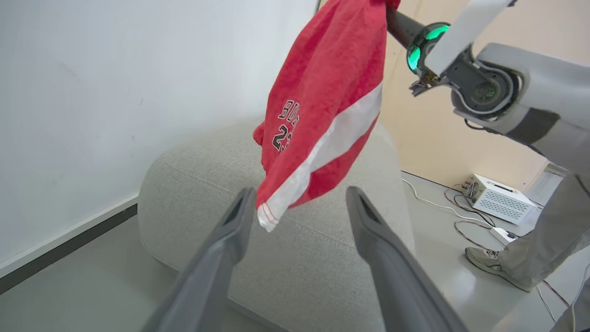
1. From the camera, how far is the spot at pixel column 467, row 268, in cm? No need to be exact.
Somewhere near 89 centimeters.
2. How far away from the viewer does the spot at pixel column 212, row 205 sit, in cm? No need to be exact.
The camera is 39 centimeters from the spot at pixel column 212, row 205.
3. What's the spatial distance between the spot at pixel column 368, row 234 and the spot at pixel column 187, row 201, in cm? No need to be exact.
I'd say 40 centimeters.
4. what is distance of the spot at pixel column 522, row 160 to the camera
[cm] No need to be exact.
Somewhere near 141 centimeters.
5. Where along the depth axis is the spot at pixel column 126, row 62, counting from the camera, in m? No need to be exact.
0.50 meters from the camera.
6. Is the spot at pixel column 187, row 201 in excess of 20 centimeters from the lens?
Yes.
